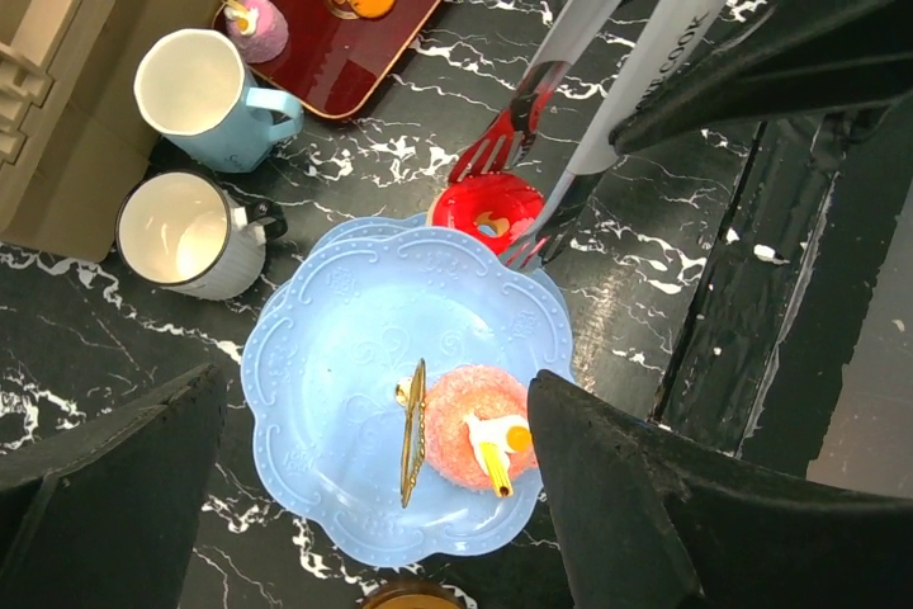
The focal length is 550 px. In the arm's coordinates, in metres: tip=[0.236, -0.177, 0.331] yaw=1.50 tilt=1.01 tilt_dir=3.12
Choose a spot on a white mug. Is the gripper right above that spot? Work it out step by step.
White mug: pixel (193, 237)
Spot straight below the gripper: (396, 377)
Gap right in the image ≈ -0.155 m
Gap up in the image ≈ 0.101 m
Image right, in the arm's axes = (cos(yaw), sin(yaw)) = (cos(1.50), sin(1.50)) = (0.071, 0.997)
Image up, in the arm's axes = (-sin(yaw), cos(yaw)) = (-0.997, 0.071)
Move = gap right × image right + gap up × image up = -0.155 × (0.071, 0.997) + 0.101 × (-0.997, 0.071) = (-0.112, -0.147) m
Target = tip + move = (0.236, -0.177) + (-0.112, -0.147) = (0.124, -0.324) m
Length of the move = √((-0.112)² + (-0.147)²) = 0.185 m
Lined up (within 0.02 m)? 0.185 ≥ 0.02, so no
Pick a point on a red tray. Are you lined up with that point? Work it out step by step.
Red tray: pixel (335, 62)
Spot straight below the gripper: (396, 377)
Gap right in the image ≈ -0.066 m
Gap up in the image ≈ 0.286 m
Image right, in the arm's axes = (cos(yaw), sin(yaw)) = (cos(1.50), sin(1.50)) = (0.071, 0.997)
Image up, in the arm's axes = (-sin(yaw), cos(yaw)) = (-0.997, 0.071)
Move = gap right × image right + gap up × image up = -0.066 × (0.071, 0.997) + 0.286 × (-0.997, 0.071) = (-0.290, -0.045) m
Target = tip + move = (0.236, -0.177) + (-0.290, -0.045) = (-0.054, -0.222) m
Length of the move = √((-0.290)² + (-0.045)²) = 0.293 m
Lined up (within 0.02 m)? 0.293 ≥ 0.02, so no
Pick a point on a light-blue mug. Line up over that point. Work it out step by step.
Light-blue mug: pixel (200, 98)
Spot straight below the gripper: (396, 377)
Gap right in the image ≈ -0.149 m
Gap up in the image ≈ 0.203 m
Image right, in the arm's axes = (cos(yaw), sin(yaw)) = (cos(1.50), sin(1.50)) = (0.071, 0.997)
Image up, in the arm's axes = (-sin(yaw), cos(yaw)) = (-0.997, 0.071)
Move = gap right × image right + gap up × image up = -0.149 × (0.071, 0.997) + 0.203 × (-0.997, 0.071) = (-0.213, -0.134) m
Target = tip + move = (0.236, -0.177) + (-0.213, -0.134) = (0.023, -0.311) m
Length of the move = √((-0.213)² + (-0.134)²) = 0.252 m
Lined up before moving (within 0.02 m)? 0.252 ≥ 0.02, so no
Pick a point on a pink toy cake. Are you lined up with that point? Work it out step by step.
Pink toy cake: pixel (256, 26)
Spot straight below the gripper: (396, 377)
Gap right in the image ≈ -0.131 m
Gap up in the image ≈ 0.306 m
Image right, in the arm's axes = (cos(yaw), sin(yaw)) = (cos(1.50), sin(1.50)) = (0.071, 0.997)
Image up, in the arm's axes = (-sin(yaw), cos(yaw)) = (-0.997, 0.071)
Move = gap right × image right + gap up × image up = -0.131 × (0.071, 0.997) + 0.306 × (-0.997, 0.071) = (-0.314, -0.109) m
Target = tip + move = (0.236, -0.177) + (-0.314, -0.109) = (-0.078, -0.286) m
Length of the move = √((-0.314)² + (-0.109)²) = 0.332 m
Lined up (within 0.02 m)? 0.332 ≥ 0.02, so no
